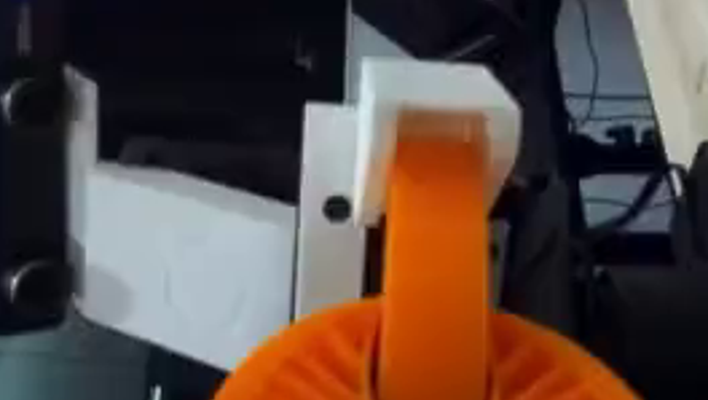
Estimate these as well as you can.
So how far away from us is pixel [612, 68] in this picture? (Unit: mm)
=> around 2133 millimeters
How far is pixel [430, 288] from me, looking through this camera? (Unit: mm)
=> around 148 millimeters
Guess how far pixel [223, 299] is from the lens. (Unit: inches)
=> around 12.5 inches
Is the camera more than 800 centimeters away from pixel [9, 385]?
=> nope
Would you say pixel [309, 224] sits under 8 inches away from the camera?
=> nope
